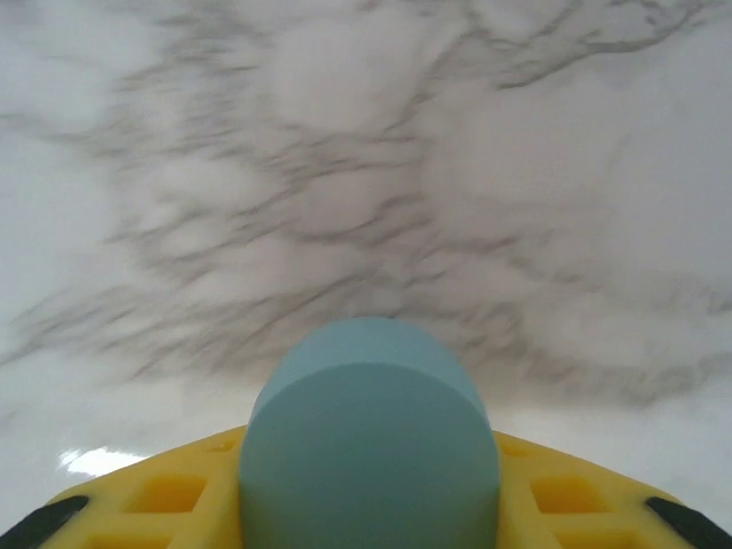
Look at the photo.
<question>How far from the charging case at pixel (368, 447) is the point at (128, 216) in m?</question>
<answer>0.075 m</answer>
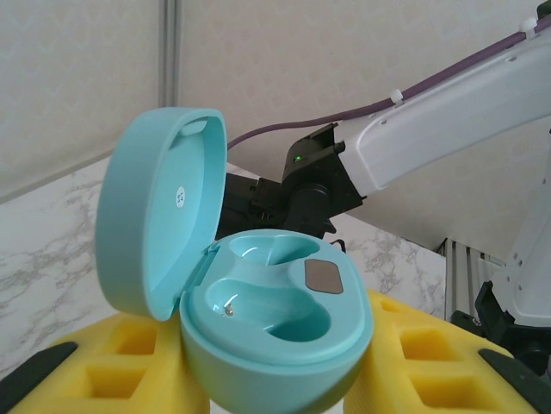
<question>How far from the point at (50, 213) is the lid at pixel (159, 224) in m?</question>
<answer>0.568 m</answer>
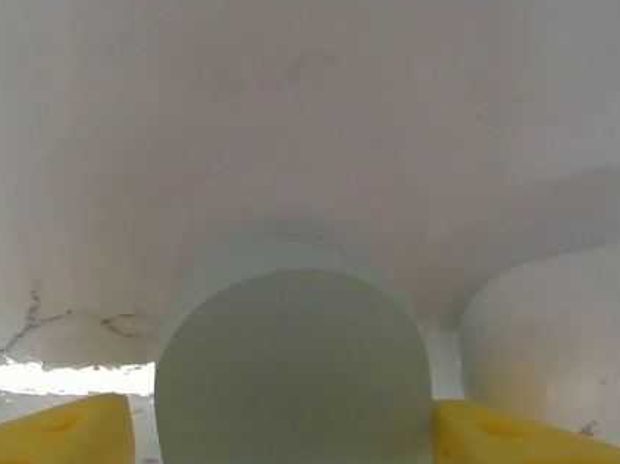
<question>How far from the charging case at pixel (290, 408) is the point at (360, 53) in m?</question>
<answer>0.055 m</answer>
